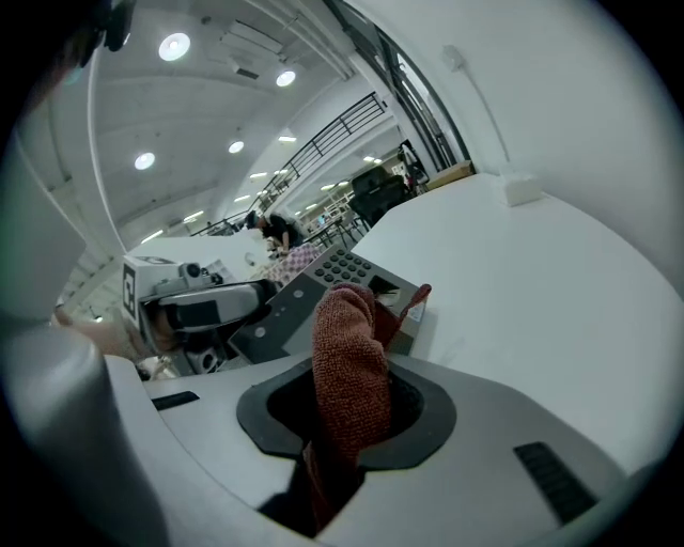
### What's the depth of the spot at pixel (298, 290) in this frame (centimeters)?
Its depth is about 14.6 centimeters.

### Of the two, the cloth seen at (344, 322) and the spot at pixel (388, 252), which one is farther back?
Looks like the spot at pixel (388, 252).

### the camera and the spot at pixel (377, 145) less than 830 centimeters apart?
Yes

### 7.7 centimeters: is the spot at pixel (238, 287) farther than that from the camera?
Yes

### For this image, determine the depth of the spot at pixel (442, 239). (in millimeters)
Close to 301 millimeters.

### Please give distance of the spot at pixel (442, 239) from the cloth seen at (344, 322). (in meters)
It comes to 0.311 meters.

